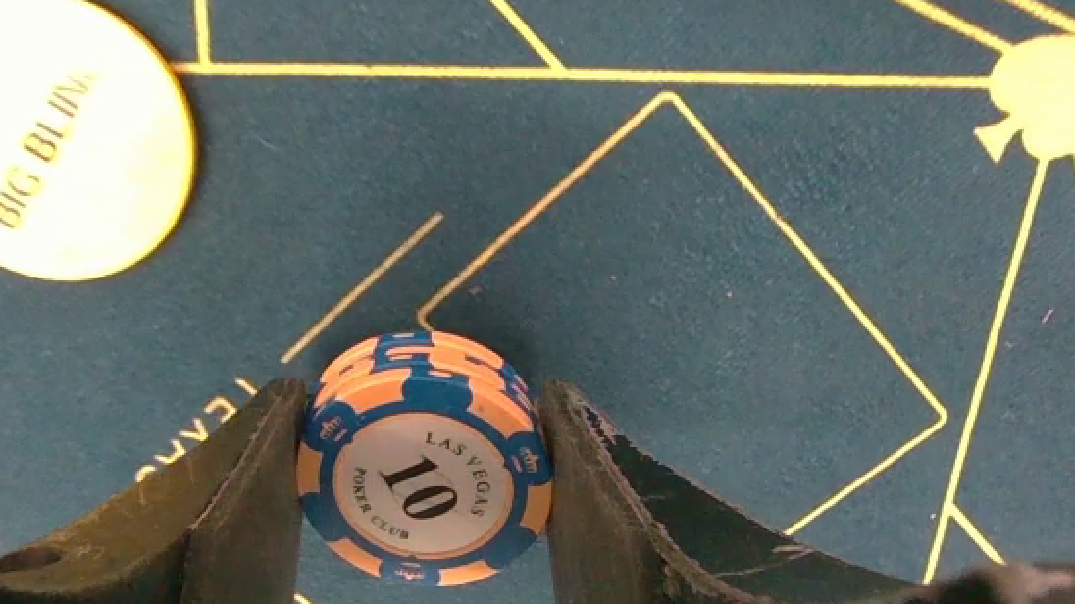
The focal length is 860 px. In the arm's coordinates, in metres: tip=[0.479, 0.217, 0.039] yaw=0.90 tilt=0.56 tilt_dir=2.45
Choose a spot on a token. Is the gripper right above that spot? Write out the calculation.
Token: pixel (40, 102)
Spot straight below the gripper: (422, 446)
Gap right in the picture: about -0.062 m
Gap up in the picture: about 0.058 m
Picture right, in the arm's axes = (cos(yaw), sin(yaw)) = (cos(0.90), sin(0.90)) = (0.622, 0.783)
Picture up, in the arm's axes = (-sin(yaw), cos(yaw)) = (-0.783, 0.622)
Move = gap right * picture right + gap up * picture up = -0.062 * (0.622, 0.783) + 0.058 * (-0.783, 0.622) = (-0.084, -0.012) m
Goal = tip + move = (0.479, 0.217) + (-0.084, -0.012) = (0.395, 0.205) m
Length of the move = sqrt((-0.084)^2 + (-0.012)^2) = 0.085 m
Lined up (within 0.02 m)? 0.085 >= 0.02, so no
